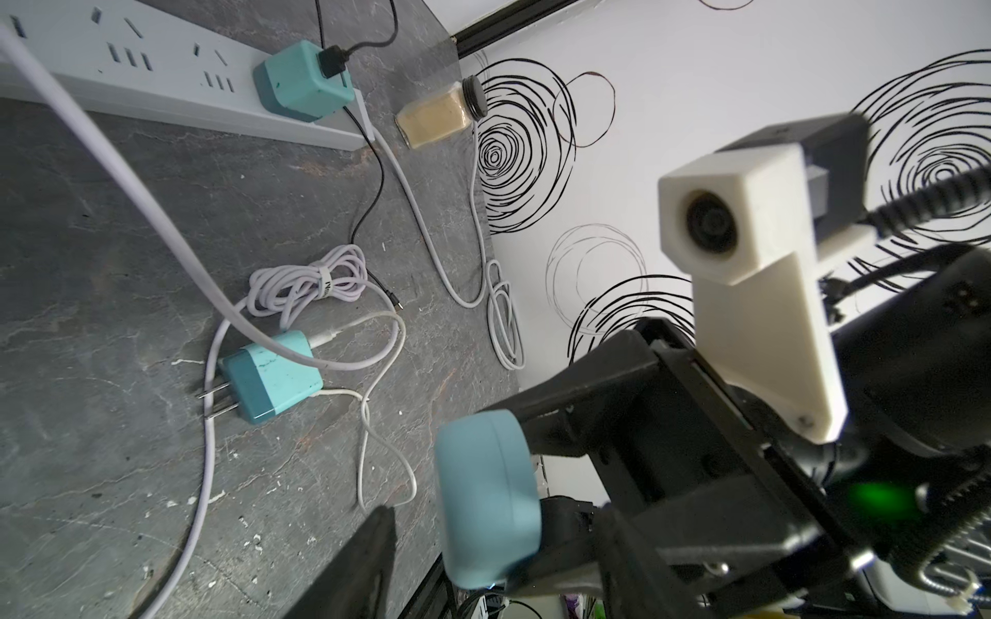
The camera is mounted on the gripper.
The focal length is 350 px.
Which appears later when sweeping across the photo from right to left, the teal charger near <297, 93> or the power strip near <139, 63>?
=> The power strip
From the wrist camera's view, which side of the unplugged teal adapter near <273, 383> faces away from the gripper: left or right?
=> Left
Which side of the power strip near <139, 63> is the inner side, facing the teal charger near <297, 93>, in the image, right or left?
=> Right
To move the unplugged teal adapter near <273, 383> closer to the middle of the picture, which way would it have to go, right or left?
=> Right
